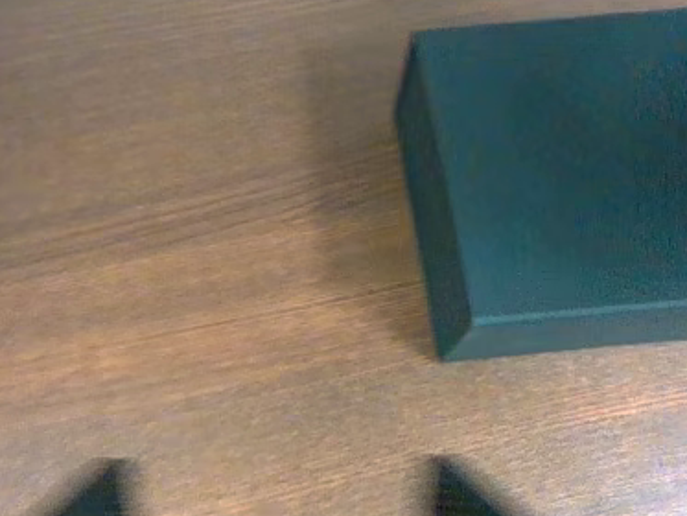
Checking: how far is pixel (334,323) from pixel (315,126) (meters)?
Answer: 0.146 meters
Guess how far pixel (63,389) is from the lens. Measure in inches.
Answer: 13.6 inches
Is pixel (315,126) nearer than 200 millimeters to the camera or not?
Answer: no
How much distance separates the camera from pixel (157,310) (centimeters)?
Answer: 36.9 centimeters
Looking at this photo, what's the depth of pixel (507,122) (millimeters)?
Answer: 339 millimeters
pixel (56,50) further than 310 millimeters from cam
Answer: yes
